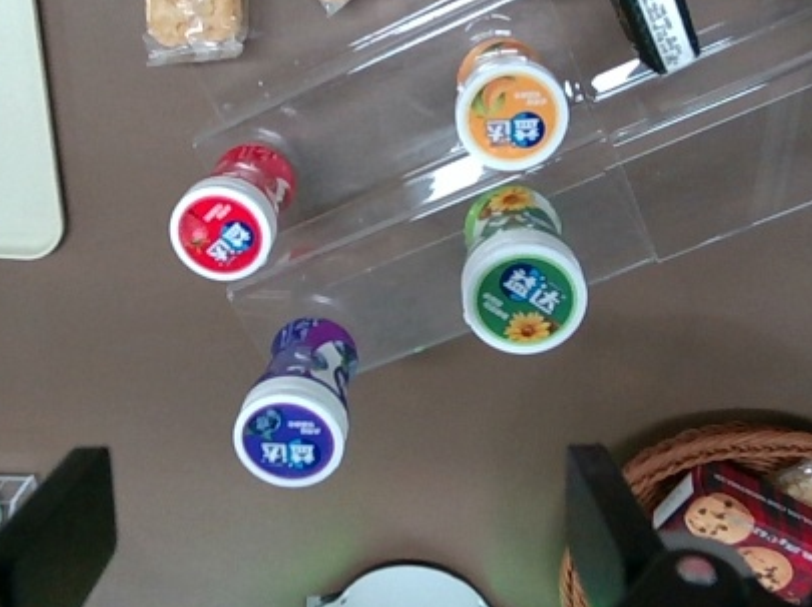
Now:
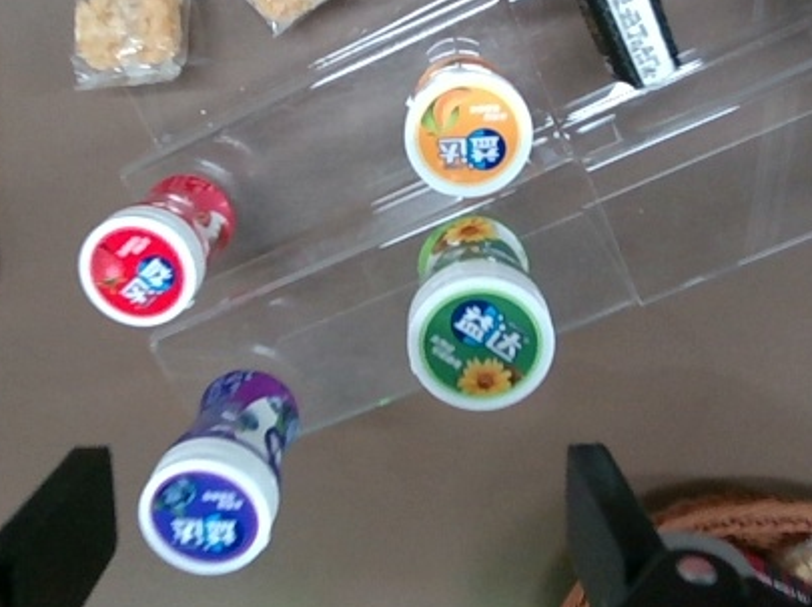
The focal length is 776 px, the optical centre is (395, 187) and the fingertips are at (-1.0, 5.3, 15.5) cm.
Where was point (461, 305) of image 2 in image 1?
[509, 268]
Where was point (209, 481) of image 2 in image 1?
[293, 412]
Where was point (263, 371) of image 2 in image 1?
[327, 318]
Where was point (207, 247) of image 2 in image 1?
[277, 210]
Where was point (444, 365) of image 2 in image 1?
[493, 317]
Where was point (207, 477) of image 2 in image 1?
[291, 409]
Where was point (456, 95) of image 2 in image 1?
[501, 83]
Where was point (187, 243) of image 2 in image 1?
[263, 209]
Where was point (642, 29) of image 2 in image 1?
[667, 21]
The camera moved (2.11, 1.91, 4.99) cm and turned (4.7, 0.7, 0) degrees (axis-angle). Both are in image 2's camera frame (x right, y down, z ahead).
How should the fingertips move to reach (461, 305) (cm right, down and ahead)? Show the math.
Same point in image 1: (509, 268)
Lens distortion: small
Without the rotation = (509, 268) rotated by (-4.7, -0.7, 0) degrees = (501, 333)
Shift in x = 501 − 461 = 40 px
Pixels from centre = 501 − 395 = 106 px
Depth = (focal length × move right − pixels from centre × move ahead) ÷ shift = (776 × 2.11 − 106 × 4.99) ÷ 40 = (1637.36 − 528.94) ÷ 40 = 1108.42 ÷ 40 = 27.7 cm
Right of the camera = (x − centre x) × depth ÷ focal length = (461 − 395) × 27.7 ÷ 776 = 2.4 cm
Down from the camera = (y − centre y) × depth ÷ focal length = (305 − 187) × 27.7 ÷ 776 = 4.2 cm
Offset = (right, down, depth) − fingertips = (2.4, 4.2, 27.7) − (-1.0, 5.3, 15.5) = (3.4, -1.1, 12.2) cm
Is that point where the fingertips would close? no
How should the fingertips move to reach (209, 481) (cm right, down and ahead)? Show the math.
Same point in image 1: (293, 412)
Lens distortion: small
Without the rotation = (293, 412) rotated by (-4.7, -0.7, 0) degrees = (280, 483)
Shift in x = 280 − 209 = 71 px
Pixels from centre = 280 − 395 = -115 px
Depth = (focal length × move right − pixels from centre × move ahead) ÷ shift = (776 × 2.11 − (-115) × 4.99) ÷ 71 = (1637.36 − (-573.85)) ÷ 71 = 2211.21 ÷ 71 = 31.1 cm
Right of the camera = (x − centre x) × depth ÷ focal length = (209 − 395) × 31.1 ÷ 776 = -7.5 cm
Down from the camera = (y − centre y) × depth ÷ focal length = (481 − 187) × 31.1 ÷ 776 = 11.8 cm
Offset = (right, down, depth) − fingertips = (-7.5, 11.8, 31.1) − (-1.0, 5.3, 15.5) = (-6.5, 6.5, 15.6) cm
Is that point where the fingertips would close? no
